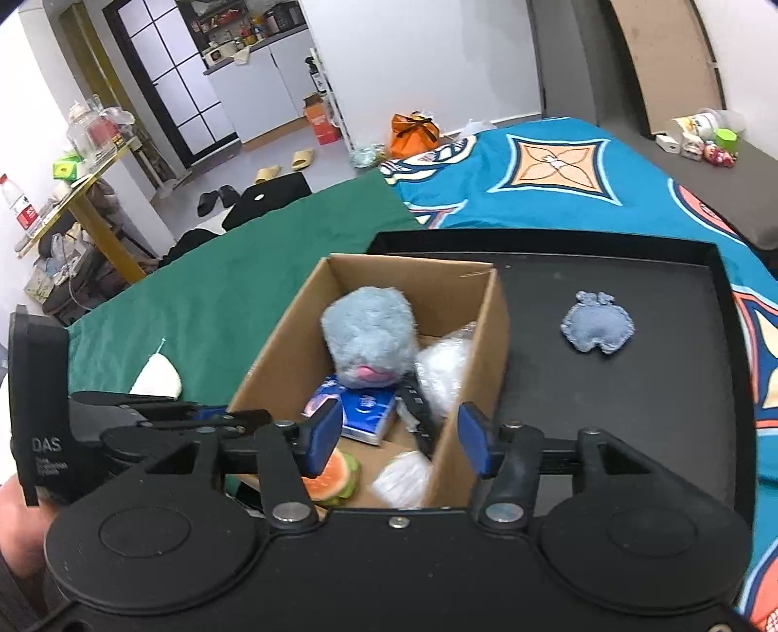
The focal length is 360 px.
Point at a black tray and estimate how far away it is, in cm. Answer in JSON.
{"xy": [674, 394], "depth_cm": 23.5}
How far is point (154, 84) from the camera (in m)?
2.075
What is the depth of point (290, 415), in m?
0.280
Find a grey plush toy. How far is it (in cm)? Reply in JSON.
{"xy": [368, 327], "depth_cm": 26.6}
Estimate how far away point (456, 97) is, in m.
1.353
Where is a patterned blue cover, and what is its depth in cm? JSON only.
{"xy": [552, 172], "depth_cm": 47.0}
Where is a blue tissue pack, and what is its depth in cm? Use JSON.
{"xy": [368, 409], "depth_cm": 27.9}
